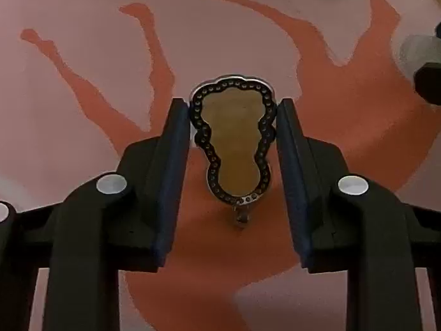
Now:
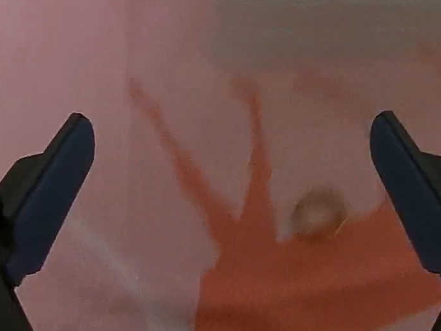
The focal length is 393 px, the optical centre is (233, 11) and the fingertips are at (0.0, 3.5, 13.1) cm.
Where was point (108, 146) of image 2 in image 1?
[10, 94]
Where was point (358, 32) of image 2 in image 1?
out of view
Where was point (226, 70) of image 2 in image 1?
out of view
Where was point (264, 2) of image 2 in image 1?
out of view
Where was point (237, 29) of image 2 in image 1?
out of view
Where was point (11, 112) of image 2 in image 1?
out of view
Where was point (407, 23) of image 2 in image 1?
out of view
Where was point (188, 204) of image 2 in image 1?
[95, 127]
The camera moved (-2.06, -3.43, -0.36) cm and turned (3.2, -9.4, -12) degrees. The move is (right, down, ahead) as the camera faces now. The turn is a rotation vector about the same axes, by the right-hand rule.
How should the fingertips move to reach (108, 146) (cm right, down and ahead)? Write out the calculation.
In image 1: (10, 94)
Lens distortion: too large to triangulate
Estimated depth ≈ 15.9 cm
Right of the camera ≈ -5.5 cm
Down from the camera ≈ 5.9 cm
Offset = (right, down, depth) - fingertips = (-5.5, 5.9, 15.9) - (0.0, 3.5, 13.1) = (-5.5, 2.4, 2.8) cm
If I closed now, would that point be between the fingertips? no
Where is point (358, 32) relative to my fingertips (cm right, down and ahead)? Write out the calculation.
In image 1: out of view, so can't triangulate
Estimated depth ≈ 18.8 cm
Right of the camera ≈ 6.2 cm
Down from the camera ≈ 1.0 cm
Offset = (right, down, depth) - fingertips = (6.2, 1.0, 18.8) - (0.0, 3.5, 13.1) = (6.2, -2.5, 5.7) cm
If I closed now, would that point be between the fingertips? no
